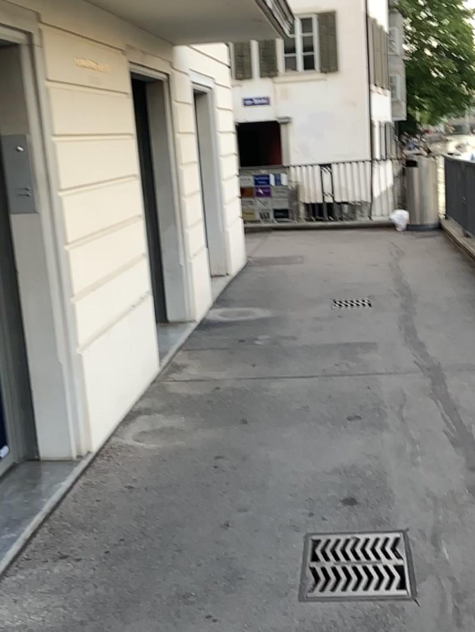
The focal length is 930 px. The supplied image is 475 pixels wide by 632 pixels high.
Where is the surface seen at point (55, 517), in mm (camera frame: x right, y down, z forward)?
(-800, 890, 4159)

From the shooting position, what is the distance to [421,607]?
10.3ft

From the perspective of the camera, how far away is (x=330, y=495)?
420 cm

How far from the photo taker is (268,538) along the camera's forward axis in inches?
150

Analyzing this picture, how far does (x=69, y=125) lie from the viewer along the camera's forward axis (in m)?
4.95

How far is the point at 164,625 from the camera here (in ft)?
10.4

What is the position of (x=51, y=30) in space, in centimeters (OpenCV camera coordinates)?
(-92, -141, 465)

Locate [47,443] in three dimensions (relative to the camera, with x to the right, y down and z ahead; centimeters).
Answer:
(-98, 66, 484)

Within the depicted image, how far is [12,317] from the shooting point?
187 inches

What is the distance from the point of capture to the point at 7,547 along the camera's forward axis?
12.6 ft

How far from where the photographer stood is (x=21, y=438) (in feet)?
15.7

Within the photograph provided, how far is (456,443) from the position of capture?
469 cm
